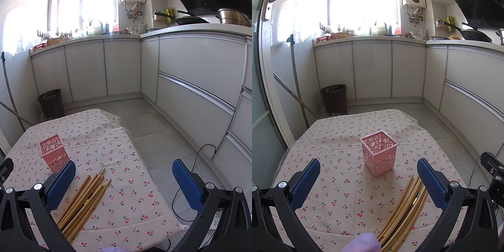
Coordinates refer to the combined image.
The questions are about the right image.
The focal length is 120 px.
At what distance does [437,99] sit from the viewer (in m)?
1.096

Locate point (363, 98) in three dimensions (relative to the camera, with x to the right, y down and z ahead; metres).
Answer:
(-0.163, -0.312, 1.321)

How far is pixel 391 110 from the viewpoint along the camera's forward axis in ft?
2.179

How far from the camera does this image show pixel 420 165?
0.105 m

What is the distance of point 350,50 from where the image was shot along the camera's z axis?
100.0 cm

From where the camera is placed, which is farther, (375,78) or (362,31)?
(362,31)

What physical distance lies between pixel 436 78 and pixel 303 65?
4.041 feet

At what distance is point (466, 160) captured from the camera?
25.75 inches

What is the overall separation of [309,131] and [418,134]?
1.661 ft

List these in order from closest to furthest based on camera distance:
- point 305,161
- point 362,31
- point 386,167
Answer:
point 386,167, point 305,161, point 362,31

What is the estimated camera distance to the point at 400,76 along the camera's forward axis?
1.225m

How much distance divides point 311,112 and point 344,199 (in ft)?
1.892

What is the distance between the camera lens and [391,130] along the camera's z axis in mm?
506

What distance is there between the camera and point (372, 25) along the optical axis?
1.209 meters

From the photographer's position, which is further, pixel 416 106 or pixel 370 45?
pixel 416 106

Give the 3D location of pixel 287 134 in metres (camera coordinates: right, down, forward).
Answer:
(-0.412, 0.036, 0.429)

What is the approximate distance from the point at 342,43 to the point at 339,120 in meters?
0.877
